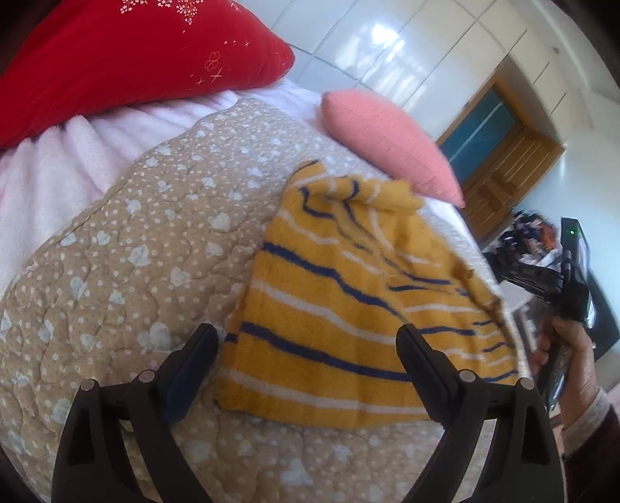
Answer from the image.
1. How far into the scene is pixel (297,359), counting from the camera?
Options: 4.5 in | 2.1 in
4.5 in
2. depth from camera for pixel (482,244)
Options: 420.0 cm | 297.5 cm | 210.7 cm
210.7 cm
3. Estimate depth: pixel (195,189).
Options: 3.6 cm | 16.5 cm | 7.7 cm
16.5 cm
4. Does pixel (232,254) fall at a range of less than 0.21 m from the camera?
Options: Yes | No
Yes
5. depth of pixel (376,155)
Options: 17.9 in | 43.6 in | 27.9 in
17.9 in
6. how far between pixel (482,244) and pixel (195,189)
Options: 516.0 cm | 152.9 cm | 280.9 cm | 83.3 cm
280.9 cm
